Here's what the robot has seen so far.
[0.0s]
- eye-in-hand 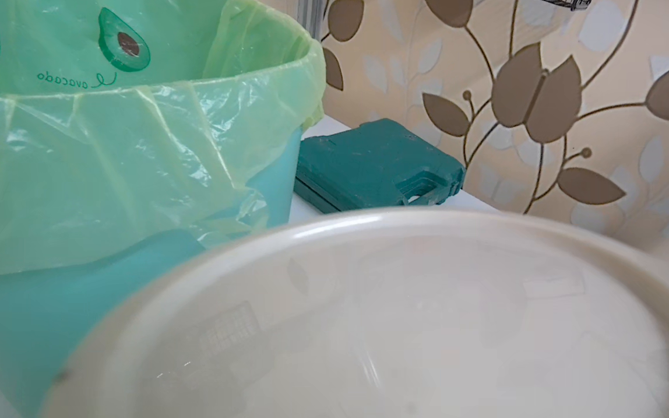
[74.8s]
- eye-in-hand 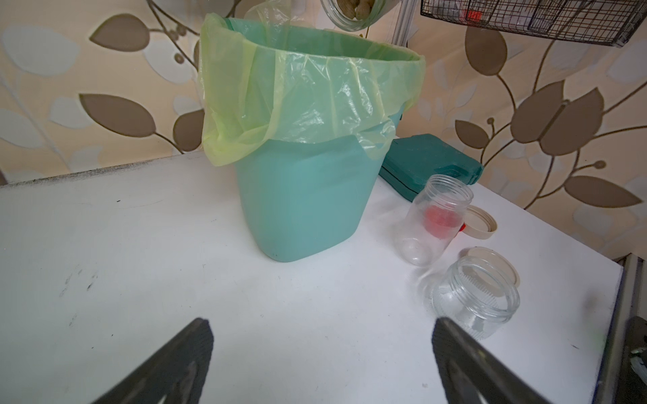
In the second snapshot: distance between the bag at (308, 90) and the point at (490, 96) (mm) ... 656
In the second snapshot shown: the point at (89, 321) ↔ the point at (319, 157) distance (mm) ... 308
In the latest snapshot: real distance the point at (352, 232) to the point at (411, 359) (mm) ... 179
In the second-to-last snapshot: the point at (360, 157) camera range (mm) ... 596
